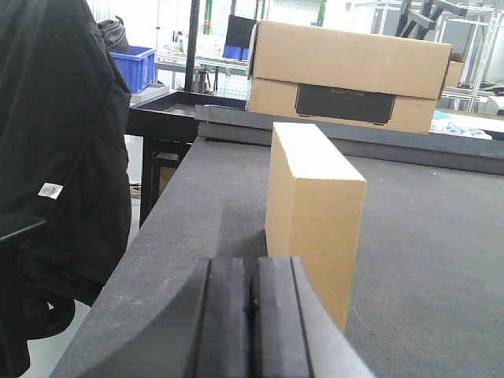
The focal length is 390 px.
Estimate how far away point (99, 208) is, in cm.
85.8
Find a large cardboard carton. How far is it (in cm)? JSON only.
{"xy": [370, 80], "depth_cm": 95.6}
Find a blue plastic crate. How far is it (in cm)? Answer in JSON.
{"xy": [135, 66], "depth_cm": 159.0}
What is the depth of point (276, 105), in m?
0.975
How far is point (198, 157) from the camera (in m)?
0.846
